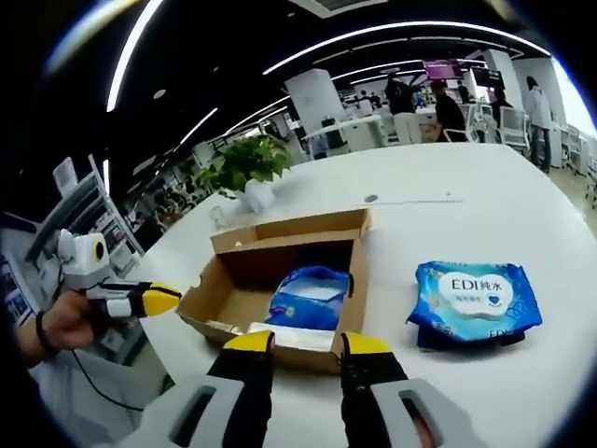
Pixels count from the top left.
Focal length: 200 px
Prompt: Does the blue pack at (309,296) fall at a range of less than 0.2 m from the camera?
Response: no

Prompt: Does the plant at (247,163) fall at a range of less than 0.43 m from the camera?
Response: no

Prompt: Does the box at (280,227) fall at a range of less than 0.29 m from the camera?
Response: no

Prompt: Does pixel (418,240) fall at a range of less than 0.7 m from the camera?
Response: yes

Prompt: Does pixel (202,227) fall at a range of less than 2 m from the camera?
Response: yes

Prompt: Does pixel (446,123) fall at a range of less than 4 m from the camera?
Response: yes

